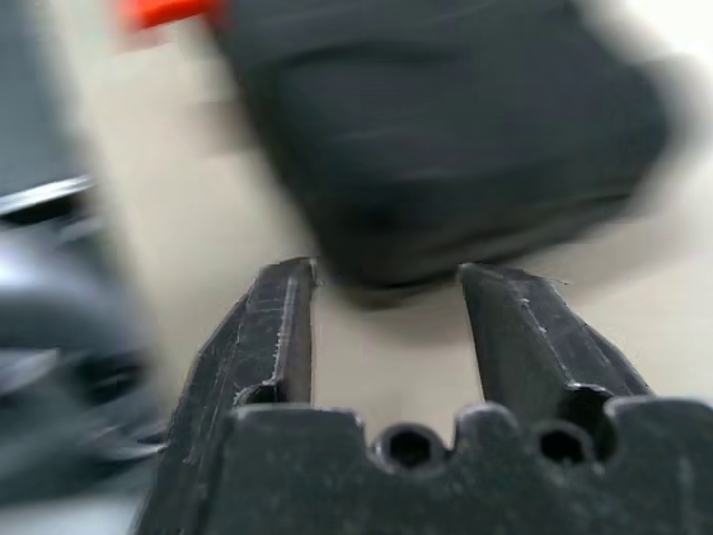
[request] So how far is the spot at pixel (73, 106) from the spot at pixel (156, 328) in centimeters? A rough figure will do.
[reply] Approx. 11 cm.
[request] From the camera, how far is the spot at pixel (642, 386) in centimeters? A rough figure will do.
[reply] Approx. 7 cm.
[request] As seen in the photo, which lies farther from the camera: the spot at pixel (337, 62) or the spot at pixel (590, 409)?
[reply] The spot at pixel (337, 62).
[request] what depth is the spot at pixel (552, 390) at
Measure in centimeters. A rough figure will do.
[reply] Approx. 7 cm.
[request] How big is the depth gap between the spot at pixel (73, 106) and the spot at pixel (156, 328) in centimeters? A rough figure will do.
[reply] Approx. 4 cm.
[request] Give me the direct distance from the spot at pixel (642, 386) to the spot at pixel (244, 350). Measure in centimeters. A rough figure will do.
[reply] Approx. 5 cm.
